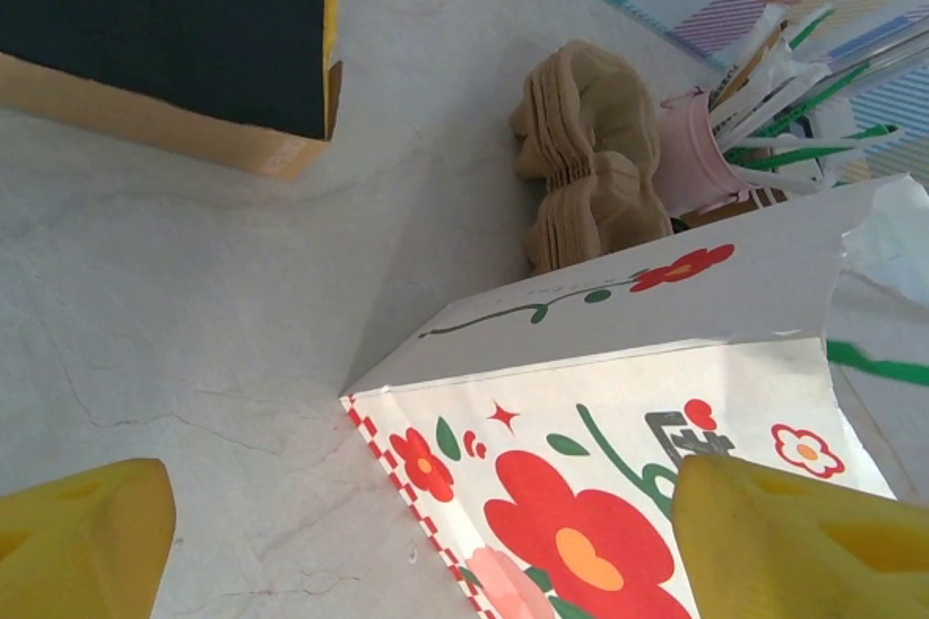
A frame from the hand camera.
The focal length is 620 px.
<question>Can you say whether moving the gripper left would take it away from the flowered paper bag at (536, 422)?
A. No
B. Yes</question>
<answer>B</answer>
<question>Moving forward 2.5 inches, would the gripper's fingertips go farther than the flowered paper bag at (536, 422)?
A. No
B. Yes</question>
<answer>A</answer>
